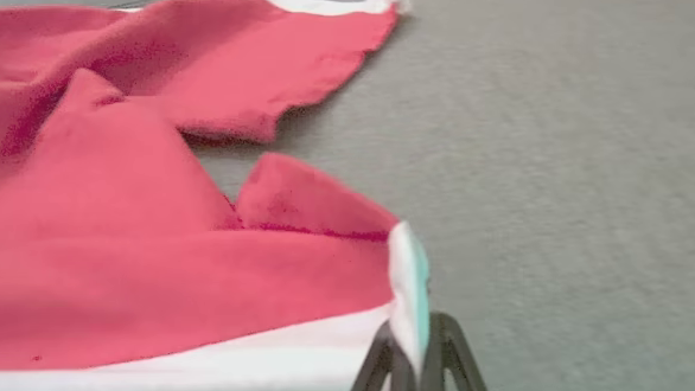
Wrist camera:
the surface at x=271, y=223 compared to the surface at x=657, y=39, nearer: the surface at x=271, y=223
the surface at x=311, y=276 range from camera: 17cm
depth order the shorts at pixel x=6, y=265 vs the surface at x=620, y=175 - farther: the surface at x=620, y=175
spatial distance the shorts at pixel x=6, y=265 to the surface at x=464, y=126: 17cm
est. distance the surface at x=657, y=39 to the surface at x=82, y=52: 26cm
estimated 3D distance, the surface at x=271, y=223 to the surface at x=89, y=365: 6cm
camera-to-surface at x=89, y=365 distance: 16cm
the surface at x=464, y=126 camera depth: 24cm
